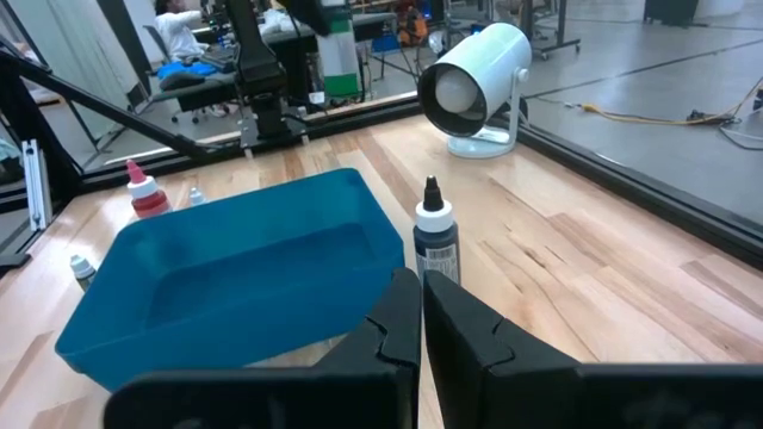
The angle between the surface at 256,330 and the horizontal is 84 deg.
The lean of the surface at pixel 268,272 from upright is 90 deg.
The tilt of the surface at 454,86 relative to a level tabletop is 88 deg.
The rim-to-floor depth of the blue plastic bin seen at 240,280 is 0.07 m.
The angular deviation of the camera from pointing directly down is 58 deg.
